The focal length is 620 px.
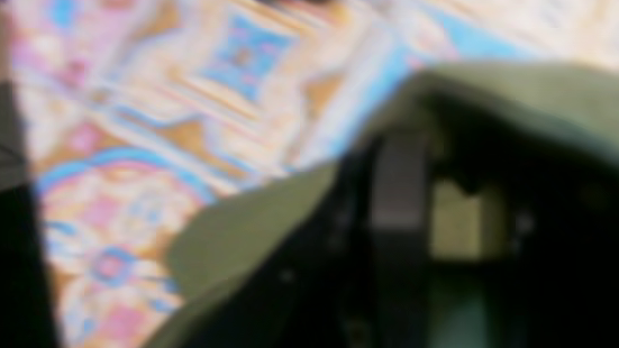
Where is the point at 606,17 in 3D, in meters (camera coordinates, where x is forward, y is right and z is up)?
(0.186, 0.095, 0.051)

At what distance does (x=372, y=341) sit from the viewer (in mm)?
94

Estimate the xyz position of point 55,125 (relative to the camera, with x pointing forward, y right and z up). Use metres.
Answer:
(0.248, -0.088, 0.017)

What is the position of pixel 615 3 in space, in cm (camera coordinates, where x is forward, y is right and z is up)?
(18.5, 9.7, 5.5)

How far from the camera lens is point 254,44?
22.6cm

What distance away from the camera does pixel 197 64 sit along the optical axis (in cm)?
23.2

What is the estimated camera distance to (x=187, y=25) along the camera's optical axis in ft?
0.774

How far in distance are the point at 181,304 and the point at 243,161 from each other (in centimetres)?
5.3

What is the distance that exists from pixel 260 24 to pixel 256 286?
0.159 meters

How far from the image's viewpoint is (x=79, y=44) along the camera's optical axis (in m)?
0.250

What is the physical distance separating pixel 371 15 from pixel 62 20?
0.116 meters

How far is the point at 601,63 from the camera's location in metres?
0.184

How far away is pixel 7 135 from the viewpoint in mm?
1181

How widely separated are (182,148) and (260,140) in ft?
0.093

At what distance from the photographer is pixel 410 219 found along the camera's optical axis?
0.287ft

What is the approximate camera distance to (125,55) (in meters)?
0.242

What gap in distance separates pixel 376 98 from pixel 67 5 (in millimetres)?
123
